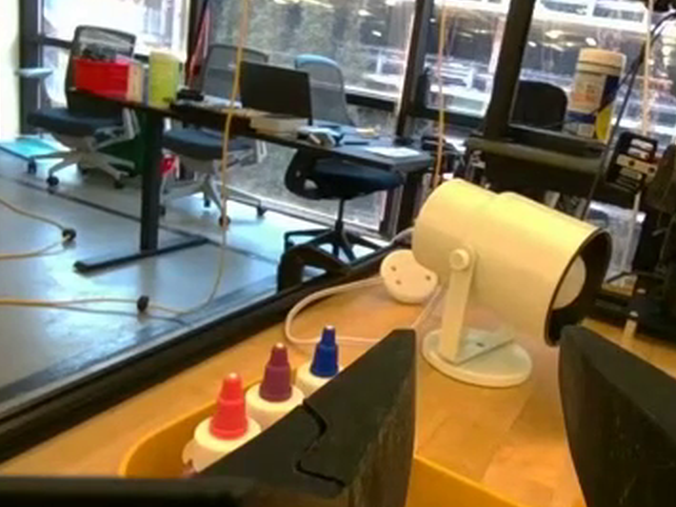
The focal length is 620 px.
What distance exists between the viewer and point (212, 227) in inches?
150.00

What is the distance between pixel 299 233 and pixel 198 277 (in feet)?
2.497

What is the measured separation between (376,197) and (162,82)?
1.416m

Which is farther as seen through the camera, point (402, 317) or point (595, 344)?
point (402, 317)

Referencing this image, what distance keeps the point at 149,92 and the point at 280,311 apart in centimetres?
212.9

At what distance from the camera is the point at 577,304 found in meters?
0.522

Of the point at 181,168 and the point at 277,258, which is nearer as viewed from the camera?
the point at 277,258

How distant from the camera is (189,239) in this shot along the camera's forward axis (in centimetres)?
356.0

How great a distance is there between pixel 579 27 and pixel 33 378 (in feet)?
8.776

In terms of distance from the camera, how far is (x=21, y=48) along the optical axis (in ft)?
14.799

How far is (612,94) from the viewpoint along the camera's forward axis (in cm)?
139.1

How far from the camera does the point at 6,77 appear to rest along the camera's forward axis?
450.4 centimetres

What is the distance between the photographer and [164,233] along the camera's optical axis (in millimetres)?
3617

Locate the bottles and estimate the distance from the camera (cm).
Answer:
(269, 395), 29.4 cm

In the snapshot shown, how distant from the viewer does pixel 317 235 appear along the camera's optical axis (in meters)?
3.527

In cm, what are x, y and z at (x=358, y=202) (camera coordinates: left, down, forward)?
(-13.1, -29.4, 359.7)

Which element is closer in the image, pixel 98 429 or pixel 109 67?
pixel 98 429

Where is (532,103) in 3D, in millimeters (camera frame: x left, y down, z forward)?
(-470, -362, 1439)
